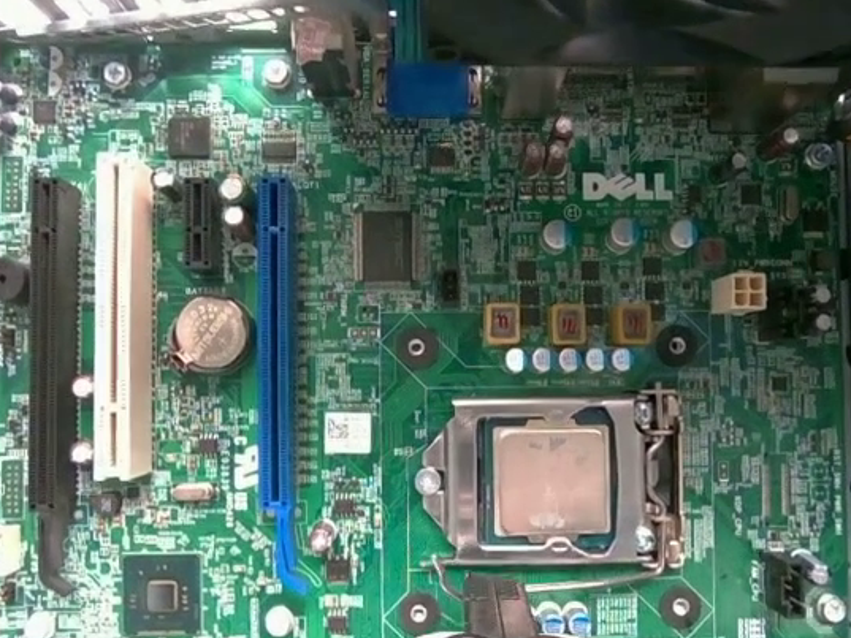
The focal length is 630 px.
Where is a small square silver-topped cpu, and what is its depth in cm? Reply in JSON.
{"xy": [552, 469], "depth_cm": 17.1}
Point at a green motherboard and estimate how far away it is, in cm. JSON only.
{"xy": [463, 274], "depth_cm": 17.8}
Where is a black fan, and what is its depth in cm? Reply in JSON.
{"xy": [499, 18], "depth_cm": 11.8}
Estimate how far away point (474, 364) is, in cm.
17.7
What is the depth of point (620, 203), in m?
0.18
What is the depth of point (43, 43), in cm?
17.4
